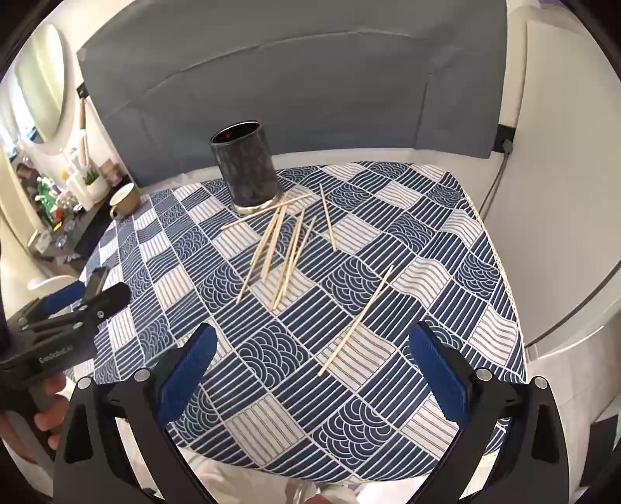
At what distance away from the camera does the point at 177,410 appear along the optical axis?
0.213 ft

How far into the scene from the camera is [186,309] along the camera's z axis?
1.136ft

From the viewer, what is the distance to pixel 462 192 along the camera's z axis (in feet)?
1.412

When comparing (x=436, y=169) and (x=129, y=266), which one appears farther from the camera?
(x=436, y=169)

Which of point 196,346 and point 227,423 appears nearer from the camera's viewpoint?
point 196,346

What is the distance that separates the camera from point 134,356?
29.8 centimetres

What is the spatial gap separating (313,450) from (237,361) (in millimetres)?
152

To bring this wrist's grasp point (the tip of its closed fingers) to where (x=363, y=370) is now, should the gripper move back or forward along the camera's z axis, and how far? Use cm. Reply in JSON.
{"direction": "forward", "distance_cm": 13.0}

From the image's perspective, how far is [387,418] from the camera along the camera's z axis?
217mm

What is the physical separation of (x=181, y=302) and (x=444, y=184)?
576mm

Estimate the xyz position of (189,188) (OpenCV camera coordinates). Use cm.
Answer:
(-33.4, -19.5, 58.8)

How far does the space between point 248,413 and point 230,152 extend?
0.396 metres

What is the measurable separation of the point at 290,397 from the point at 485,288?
1.039 feet

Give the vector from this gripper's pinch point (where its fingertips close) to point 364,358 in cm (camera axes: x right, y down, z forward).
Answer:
(6.5, 8.6, 14.0)

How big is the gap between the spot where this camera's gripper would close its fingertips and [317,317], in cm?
19.0

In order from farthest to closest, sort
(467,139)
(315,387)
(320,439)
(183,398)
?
(467,139)
(315,387)
(320,439)
(183,398)

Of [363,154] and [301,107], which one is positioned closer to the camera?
[301,107]

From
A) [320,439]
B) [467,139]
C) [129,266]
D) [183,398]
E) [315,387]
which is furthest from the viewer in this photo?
[467,139]

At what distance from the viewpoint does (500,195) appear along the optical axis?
551 millimetres

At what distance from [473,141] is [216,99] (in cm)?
67.1

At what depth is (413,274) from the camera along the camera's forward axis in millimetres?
333

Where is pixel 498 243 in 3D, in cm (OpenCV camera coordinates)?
(60.2, -4.7, 59.2)

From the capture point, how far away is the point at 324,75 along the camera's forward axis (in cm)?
41.2

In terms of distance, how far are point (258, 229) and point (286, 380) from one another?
0.899ft

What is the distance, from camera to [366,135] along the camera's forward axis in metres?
0.528

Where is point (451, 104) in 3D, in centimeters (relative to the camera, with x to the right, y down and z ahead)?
(34.4, -37.1, 41.5)

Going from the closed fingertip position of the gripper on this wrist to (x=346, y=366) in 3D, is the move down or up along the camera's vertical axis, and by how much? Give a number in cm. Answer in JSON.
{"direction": "down", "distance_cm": 9.5}
